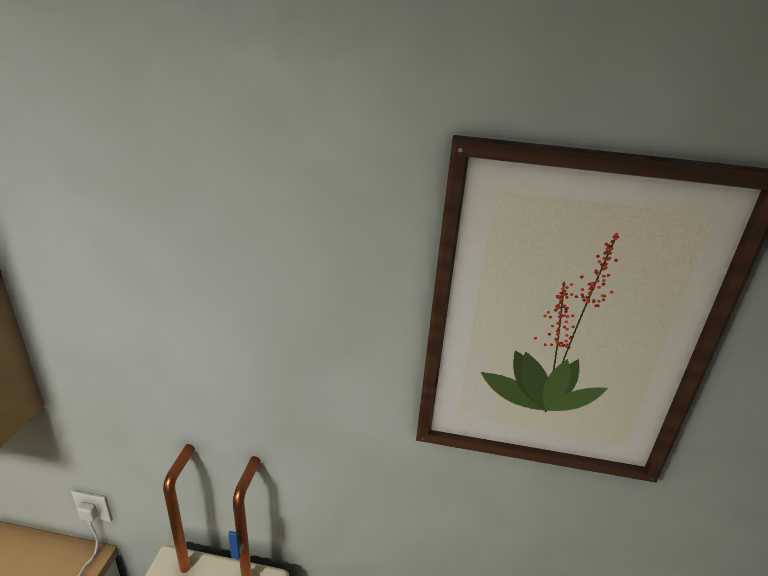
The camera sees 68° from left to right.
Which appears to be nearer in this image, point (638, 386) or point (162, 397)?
point (638, 386)

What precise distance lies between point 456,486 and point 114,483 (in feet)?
2.506

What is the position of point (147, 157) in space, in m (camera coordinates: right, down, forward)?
(-0.352, -0.194, 0.844)

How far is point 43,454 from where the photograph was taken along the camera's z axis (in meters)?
1.255

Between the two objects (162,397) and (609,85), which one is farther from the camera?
(162,397)

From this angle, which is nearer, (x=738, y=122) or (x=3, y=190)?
(x=738, y=122)

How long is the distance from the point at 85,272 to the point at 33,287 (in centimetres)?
12.3

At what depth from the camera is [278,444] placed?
3.620 ft

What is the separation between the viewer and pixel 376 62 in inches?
28.30

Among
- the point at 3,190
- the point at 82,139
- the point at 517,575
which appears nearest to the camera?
the point at 82,139

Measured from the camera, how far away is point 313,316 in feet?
3.067

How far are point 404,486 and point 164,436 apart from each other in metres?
0.496

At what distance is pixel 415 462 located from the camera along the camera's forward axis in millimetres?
1061

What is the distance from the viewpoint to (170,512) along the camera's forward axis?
1107 mm

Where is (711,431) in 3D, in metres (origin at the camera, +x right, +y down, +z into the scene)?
(0.525, 0.230, 0.908)

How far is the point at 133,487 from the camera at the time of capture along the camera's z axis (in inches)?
49.46

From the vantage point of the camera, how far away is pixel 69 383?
3.685 ft

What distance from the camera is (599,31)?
658mm

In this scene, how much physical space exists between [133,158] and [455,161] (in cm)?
48.2

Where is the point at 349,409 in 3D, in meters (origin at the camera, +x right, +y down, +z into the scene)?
(-0.062, 0.220, 1.024)

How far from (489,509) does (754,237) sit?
0.669 metres

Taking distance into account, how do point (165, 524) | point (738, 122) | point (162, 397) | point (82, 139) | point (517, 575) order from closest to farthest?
point (738, 122) < point (82, 139) < point (162, 397) < point (517, 575) < point (165, 524)

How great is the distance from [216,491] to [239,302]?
19.75 inches
